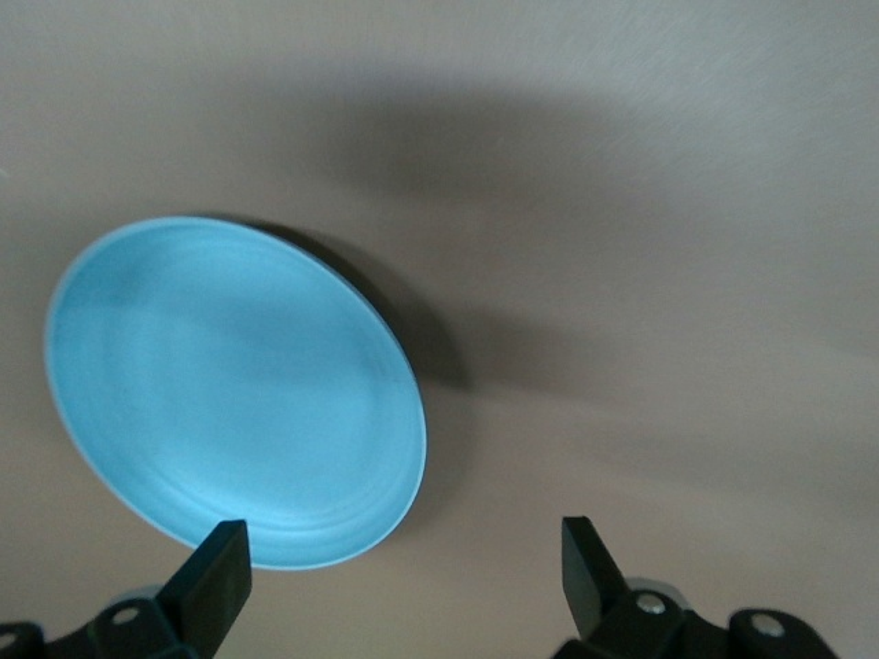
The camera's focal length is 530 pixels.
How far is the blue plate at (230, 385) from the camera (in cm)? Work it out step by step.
Physical size: about 20.6 cm
Edges: (66, 273), (405, 511)
Size in pixels = sqrt((405 - 66)^2 + (511 - 273)^2) = 414 px
Depth = focal length * physical size / size in pixels = 530 * 20.6 / 414 = 26.4 cm
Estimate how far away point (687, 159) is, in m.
0.207
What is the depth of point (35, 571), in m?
0.393
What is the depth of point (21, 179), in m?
0.266
